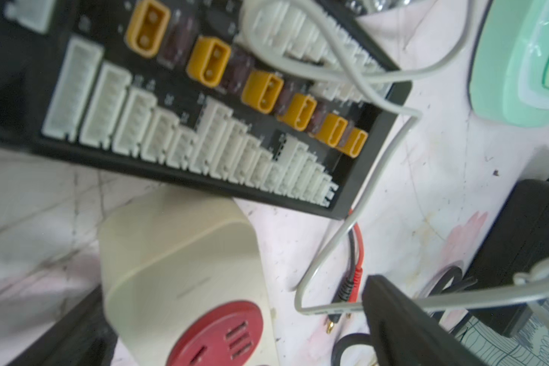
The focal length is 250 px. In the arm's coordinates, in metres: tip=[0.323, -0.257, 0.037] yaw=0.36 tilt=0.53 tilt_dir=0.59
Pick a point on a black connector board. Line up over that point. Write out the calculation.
Black connector board: pixel (4, 54)
Going straight down, the gripper lands at: (244, 290)
Error right in the picture: about -0.050 m
Error up in the picture: about 0.080 m
Picture right, in the arm's axes = (cos(yaw), sin(yaw)) = (cos(0.36), sin(0.36)) = (0.936, 0.352)
Picture up, in the arm's axes = (-sin(yaw), cos(yaw)) = (-0.352, 0.936)
Move = error right * picture right + error up * picture up = -0.050 * (0.936, 0.352) + 0.080 * (-0.352, 0.936) = (-0.075, 0.057) m
New position = tip + move = (0.323, -0.257) + (-0.075, 0.057) = (0.248, -0.200) m
Length of the move = sqrt((-0.075)^2 + 0.057^2) = 0.094 m
Lined up before moving (within 0.02 m)? 0.094 >= 0.02, so no
